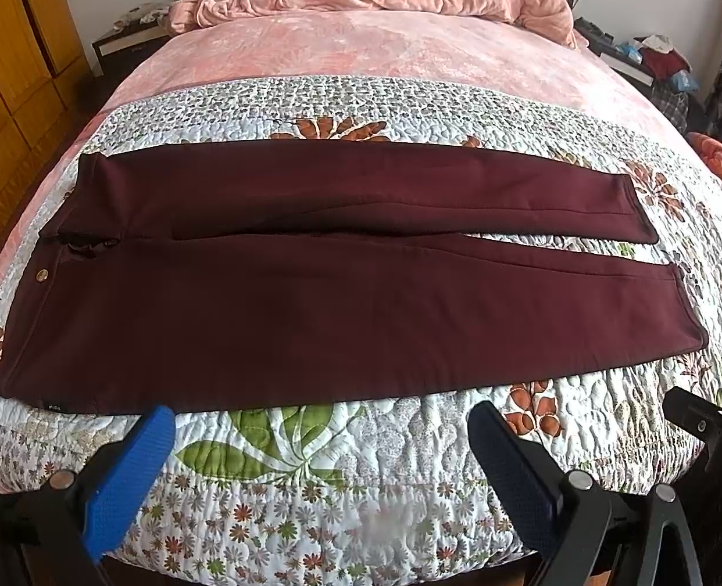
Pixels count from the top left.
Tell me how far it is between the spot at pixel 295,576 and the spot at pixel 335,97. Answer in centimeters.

Somewhere around 61.1 cm.

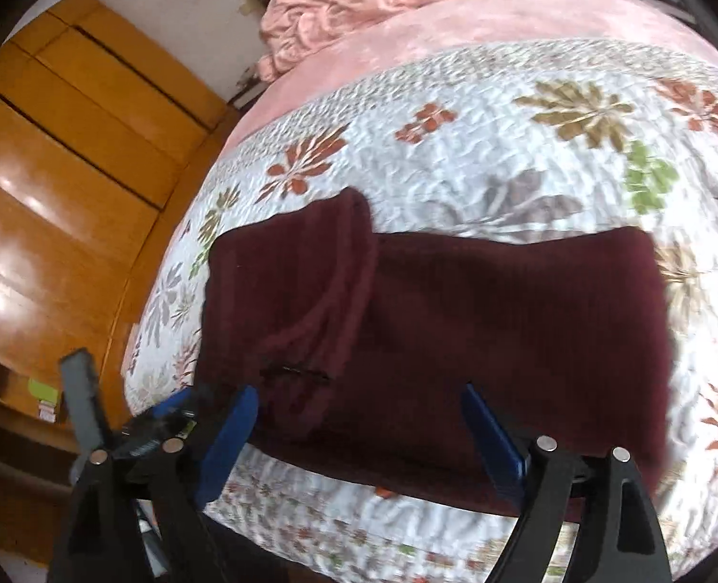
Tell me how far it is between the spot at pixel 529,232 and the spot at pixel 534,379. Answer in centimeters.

Somewhere around 10.7 cm.

